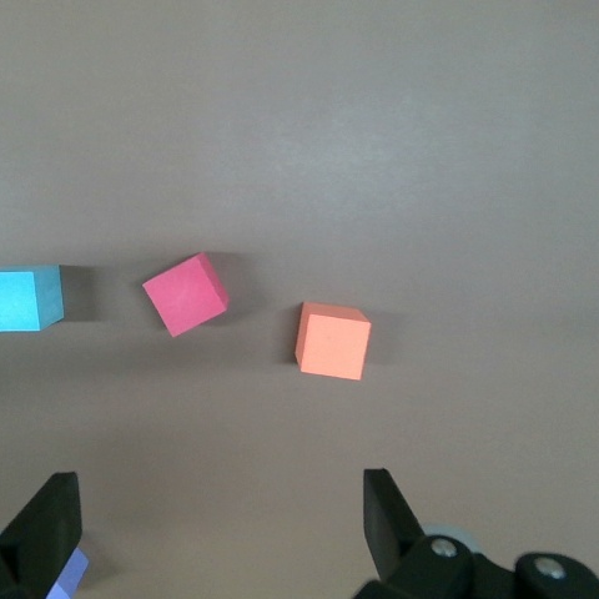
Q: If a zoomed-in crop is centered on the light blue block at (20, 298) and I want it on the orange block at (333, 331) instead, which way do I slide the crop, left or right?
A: Right.
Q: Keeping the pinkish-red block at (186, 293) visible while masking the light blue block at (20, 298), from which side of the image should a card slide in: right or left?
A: Left.
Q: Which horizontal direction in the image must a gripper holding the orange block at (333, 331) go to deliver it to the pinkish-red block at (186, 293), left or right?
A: Left.
